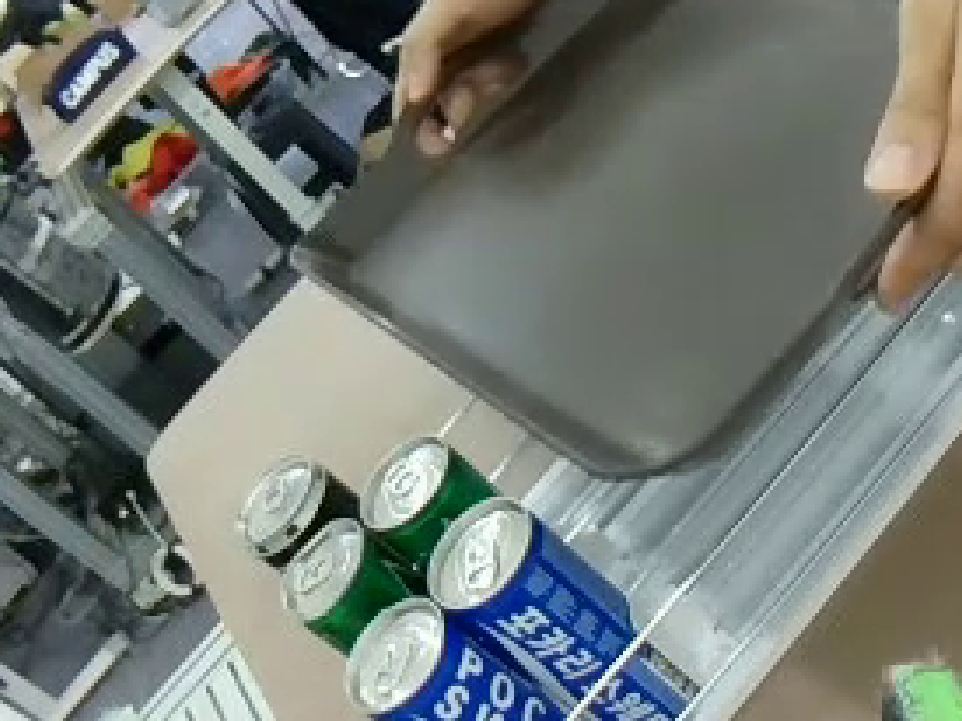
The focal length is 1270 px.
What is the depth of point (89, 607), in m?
3.06
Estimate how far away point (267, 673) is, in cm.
78.8
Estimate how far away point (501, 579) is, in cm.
48.7
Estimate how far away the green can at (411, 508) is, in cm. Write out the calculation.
True size ≈ 5.1 cm
Edge pixels: (382, 543), (458, 456)
Size in the image = √((458 − 382)² + (543 − 456)²) = 116 px
Depth = focal length × true size ÷ size in the image = 1270 × 5.1 ÷ 116 = 55.8 cm
